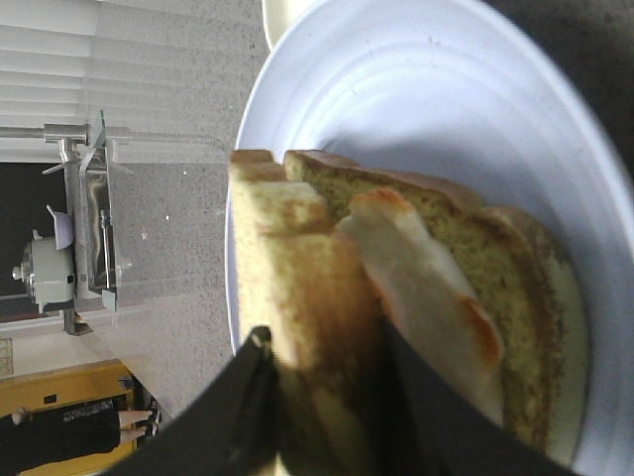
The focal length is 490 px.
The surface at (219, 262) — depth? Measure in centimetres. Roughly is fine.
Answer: 38 centimetres
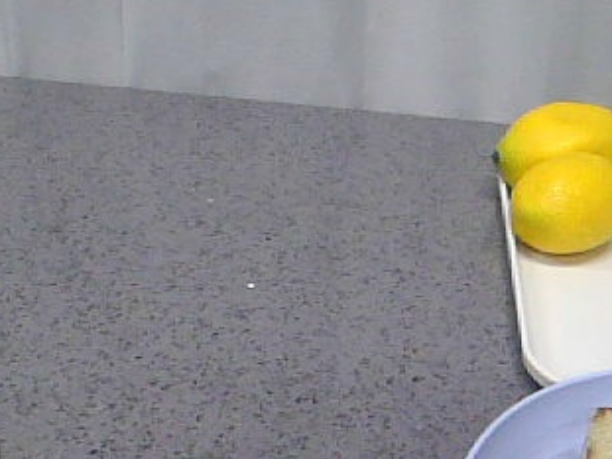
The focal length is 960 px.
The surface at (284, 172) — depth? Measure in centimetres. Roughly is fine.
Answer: 64 centimetres
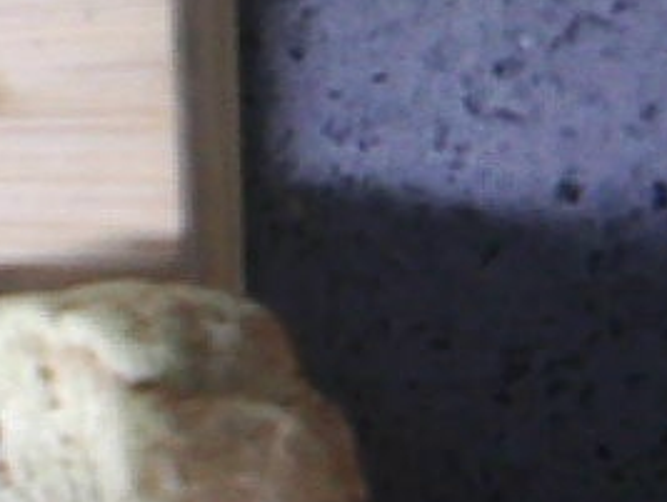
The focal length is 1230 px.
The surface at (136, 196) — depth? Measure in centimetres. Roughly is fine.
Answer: 13 centimetres
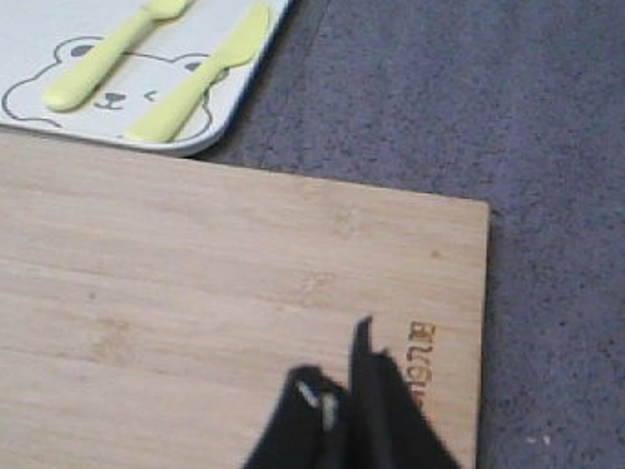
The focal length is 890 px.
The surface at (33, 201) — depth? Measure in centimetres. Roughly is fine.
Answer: 41 centimetres
